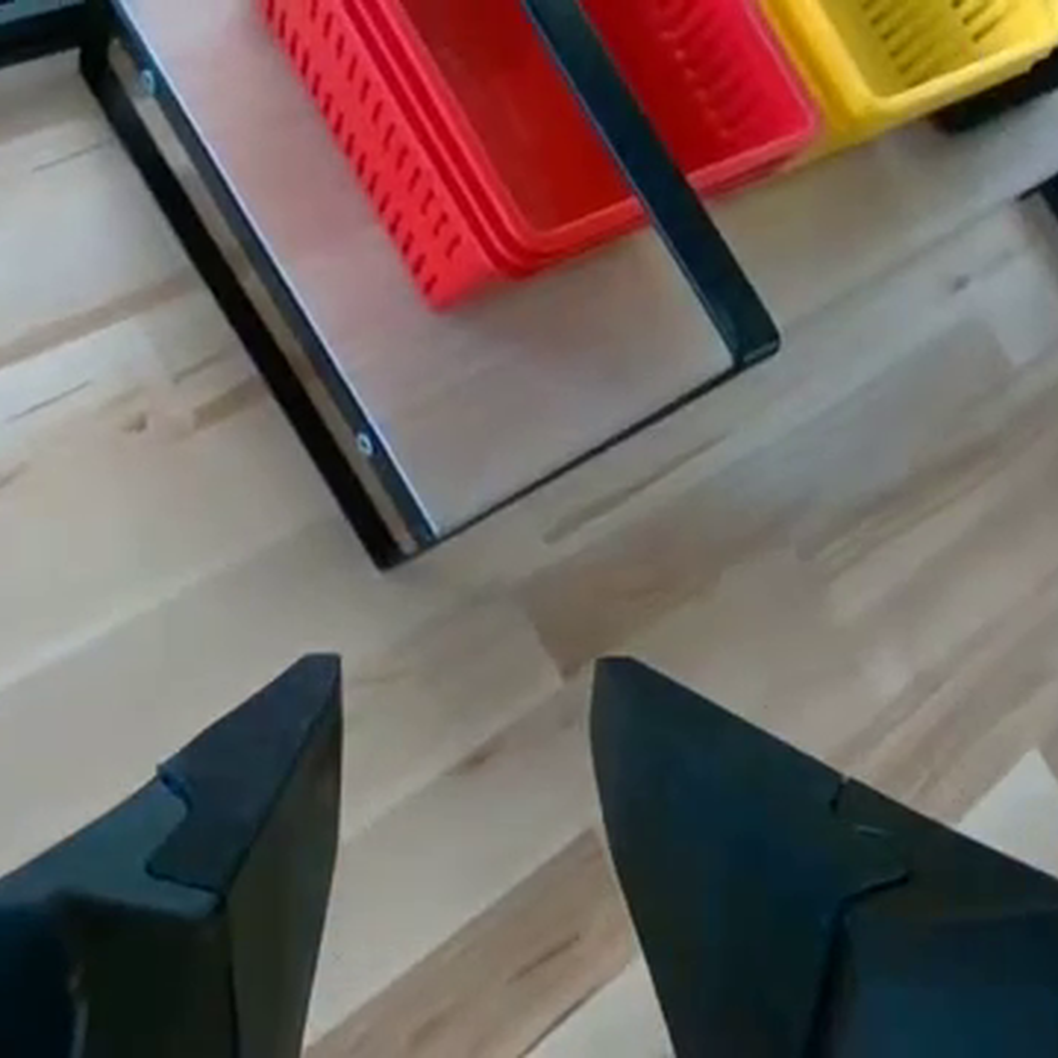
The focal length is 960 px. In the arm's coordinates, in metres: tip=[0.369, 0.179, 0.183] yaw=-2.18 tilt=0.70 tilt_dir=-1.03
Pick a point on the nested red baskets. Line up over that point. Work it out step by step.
Nested red baskets: pixel (521, 133)
Going straight down, the gripper lands at: (226, 773)
Gap right in the image ≈ 0.061 m
Gap up in the image ≈ 0.172 m
Image right, in the arm's axes = (cos(yaw), sin(yaw)) = (cos(-2.18), sin(-2.18)) = (-0.572, -0.820)
Image up, in the arm's axes = (-sin(yaw), cos(yaw)) = (0.820, -0.572)
Move = gap right × image right + gap up × image up = 0.061 × (-0.572, -0.820) + 0.172 × (0.820, -0.572) = (0.106, -0.148) m
Target = tip + move = (0.369, 0.179) + (0.106, -0.148) = (0.475, 0.031) m
Distance to move = √(0.106² + (-0.148)²) = 0.182 m
Lined up before the move (within 0.02 m)? 0.182 ≥ 0.02, so no
